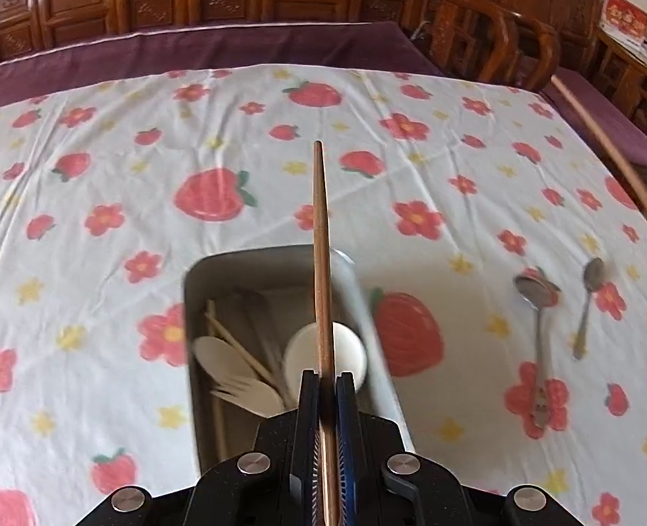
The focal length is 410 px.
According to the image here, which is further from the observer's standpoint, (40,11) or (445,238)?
(40,11)

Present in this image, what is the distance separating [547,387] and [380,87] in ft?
1.620

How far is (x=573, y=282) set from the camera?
38.8 cm

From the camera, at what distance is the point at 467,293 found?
35.9cm

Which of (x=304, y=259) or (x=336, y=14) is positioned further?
(x=336, y=14)

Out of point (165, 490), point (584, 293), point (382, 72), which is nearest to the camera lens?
point (165, 490)

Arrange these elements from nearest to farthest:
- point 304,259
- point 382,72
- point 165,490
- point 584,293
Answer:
point 165,490, point 304,259, point 584,293, point 382,72

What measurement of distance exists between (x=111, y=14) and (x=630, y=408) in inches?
56.78

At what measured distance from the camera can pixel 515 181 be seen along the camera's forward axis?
48.6cm

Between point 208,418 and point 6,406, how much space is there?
175 mm

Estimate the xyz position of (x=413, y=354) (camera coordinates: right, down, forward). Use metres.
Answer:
(0.072, 0.073, 0.312)

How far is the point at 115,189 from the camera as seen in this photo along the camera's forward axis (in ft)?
1.281

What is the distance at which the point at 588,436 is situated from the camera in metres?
0.276

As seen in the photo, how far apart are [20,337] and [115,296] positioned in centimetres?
9.8

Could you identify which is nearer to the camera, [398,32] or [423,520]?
[423,520]

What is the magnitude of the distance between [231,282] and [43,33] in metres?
1.240

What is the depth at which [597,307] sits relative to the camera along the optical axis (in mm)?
369

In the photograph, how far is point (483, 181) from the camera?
0.474m

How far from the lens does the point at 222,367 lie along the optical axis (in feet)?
0.875

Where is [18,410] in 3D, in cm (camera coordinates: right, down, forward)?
(-23.9, 11.1, 23.5)

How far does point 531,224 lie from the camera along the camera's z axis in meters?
0.437

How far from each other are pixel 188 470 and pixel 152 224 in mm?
231

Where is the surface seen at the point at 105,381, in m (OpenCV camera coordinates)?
(-0.165, 0.088, 0.265)
